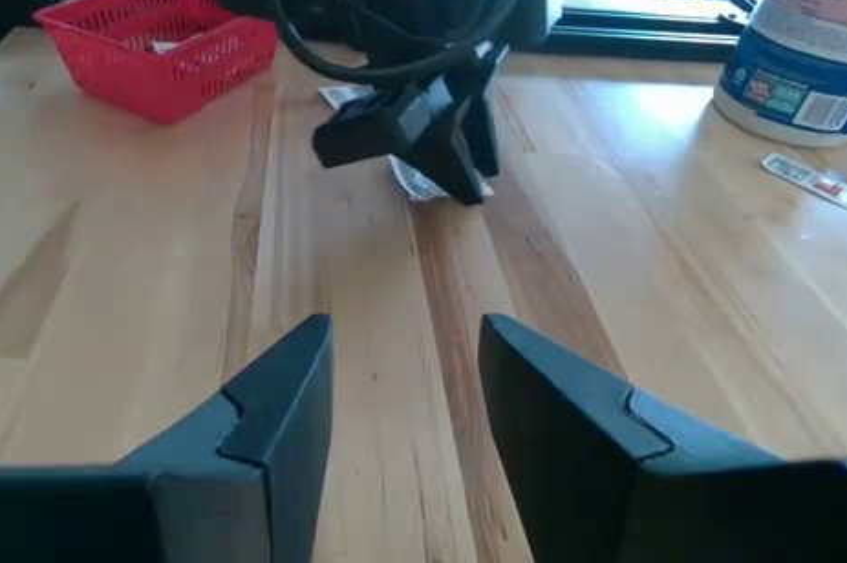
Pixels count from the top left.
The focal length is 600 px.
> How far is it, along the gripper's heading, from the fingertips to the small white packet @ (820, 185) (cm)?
Something like 30.8 centimetres.
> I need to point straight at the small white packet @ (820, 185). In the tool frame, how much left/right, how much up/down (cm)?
Move 31.6 centimetres right and 5.7 centimetres down.
